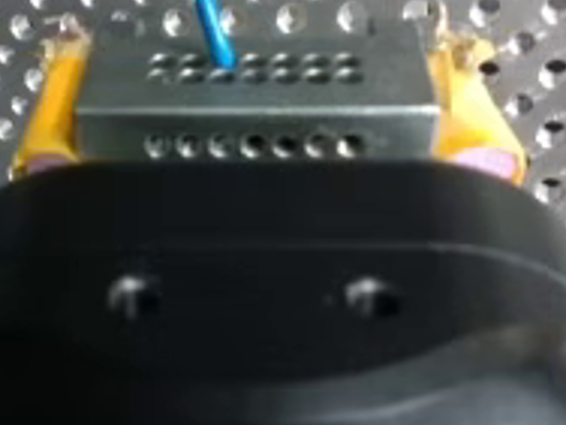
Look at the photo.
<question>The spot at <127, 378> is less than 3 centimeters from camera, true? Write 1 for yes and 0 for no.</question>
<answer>0</answer>
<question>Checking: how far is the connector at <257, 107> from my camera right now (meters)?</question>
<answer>0.103 meters</answer>
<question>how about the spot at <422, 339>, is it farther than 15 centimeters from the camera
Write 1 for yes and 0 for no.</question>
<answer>0</answer>
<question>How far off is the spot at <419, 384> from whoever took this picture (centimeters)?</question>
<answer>6.5 centimeters</answer>
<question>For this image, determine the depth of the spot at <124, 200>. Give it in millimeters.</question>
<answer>81 millimeters</answer>
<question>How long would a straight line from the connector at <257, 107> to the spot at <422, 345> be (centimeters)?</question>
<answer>4.4 centimeters</answer>
